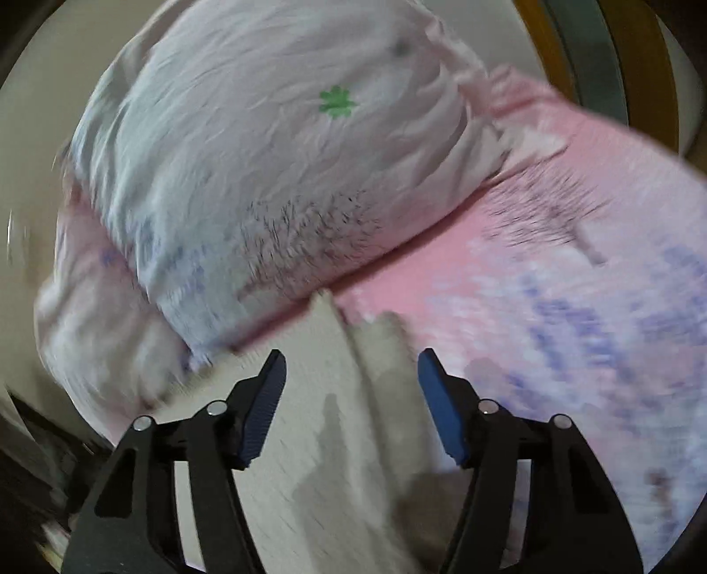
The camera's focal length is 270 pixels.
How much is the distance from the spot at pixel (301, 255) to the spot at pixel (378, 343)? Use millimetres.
82
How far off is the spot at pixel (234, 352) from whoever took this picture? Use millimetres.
258
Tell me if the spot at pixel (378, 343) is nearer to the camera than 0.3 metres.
yes
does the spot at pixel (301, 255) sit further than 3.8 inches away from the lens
yes
